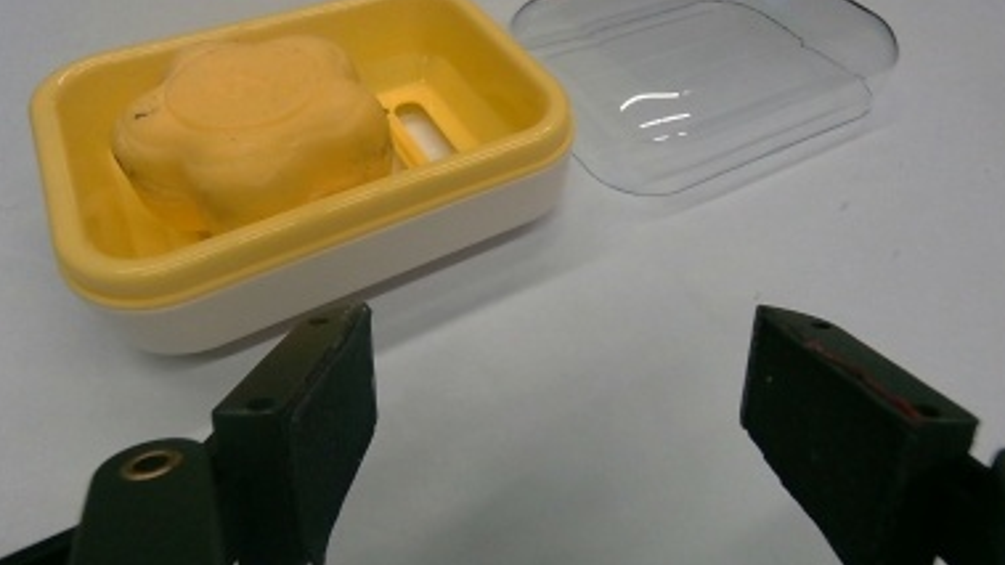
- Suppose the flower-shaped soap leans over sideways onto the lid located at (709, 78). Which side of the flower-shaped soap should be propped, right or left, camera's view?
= right
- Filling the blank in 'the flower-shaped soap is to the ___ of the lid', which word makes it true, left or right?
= left
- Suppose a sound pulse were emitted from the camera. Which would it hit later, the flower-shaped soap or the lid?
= the lid
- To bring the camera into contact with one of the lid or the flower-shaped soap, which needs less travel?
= the flower-shaped soap
